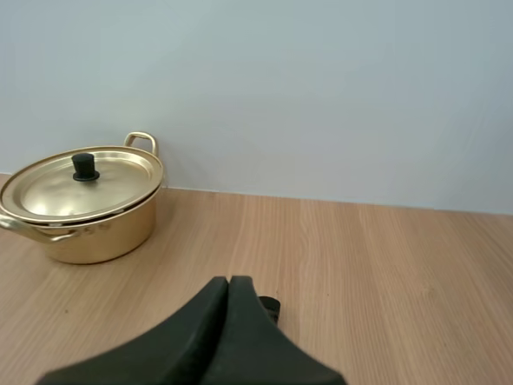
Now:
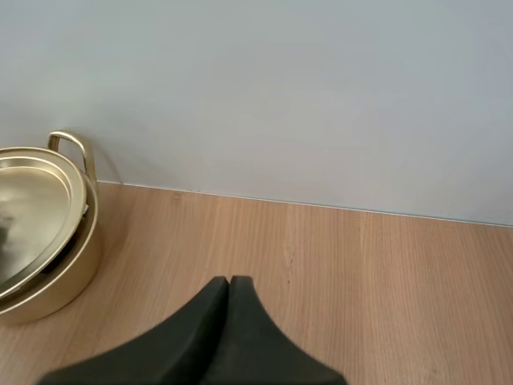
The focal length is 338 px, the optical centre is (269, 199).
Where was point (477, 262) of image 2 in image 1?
[453, 232]
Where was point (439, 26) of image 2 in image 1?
[395, 48]
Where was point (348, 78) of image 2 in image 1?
[344, 84]
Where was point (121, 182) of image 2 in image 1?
[167, 186]
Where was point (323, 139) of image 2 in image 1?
[328, 134]
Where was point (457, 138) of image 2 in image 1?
[419, 129]
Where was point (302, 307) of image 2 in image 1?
[321, 256]
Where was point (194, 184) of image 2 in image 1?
[227, 185]
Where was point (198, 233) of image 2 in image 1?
[231, 215]
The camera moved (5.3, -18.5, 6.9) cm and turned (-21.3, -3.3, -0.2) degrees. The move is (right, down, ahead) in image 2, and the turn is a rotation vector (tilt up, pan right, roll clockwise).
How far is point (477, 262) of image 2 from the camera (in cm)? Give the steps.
Match in image 1: (453, 232)
Lens distortion: small
Corrected for the turn = (453, 232) rotated by (21.3, 3.3, 0.2) degrees = (486, 103)
Disparity in y = 103 - 262 = -159 px
Pixels from centre = 103 - 199 = -96 px
Depth = (focal length · move down - pixels from centre · move ahead) / disparity = (338 · (-18.5) - (-96) · 6.9) / (-159) = (-6253 - (-662.4)) / (-159) = -5590.6 / (-159) = 35.2 cm
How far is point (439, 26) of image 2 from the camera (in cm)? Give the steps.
Match in image 1: (395, 48)
Lens distortion: small
Corrected for the turn = (395, 48) rotated by (21.3, 3.3, 0.2) degrees = (462, -151)
Disparity in y = -151 - 26 = -177 px
Pixels from centre = -151 - 199 = -350 px
Depth = (focal length · move down - pixels from centre · move ahead) / disparity = (338 · (-18.5) - (-350) · 6.9) / (-177) = (-6253 - (-2415)) / (-177) = -3838 / (-177) = 21.7 cm
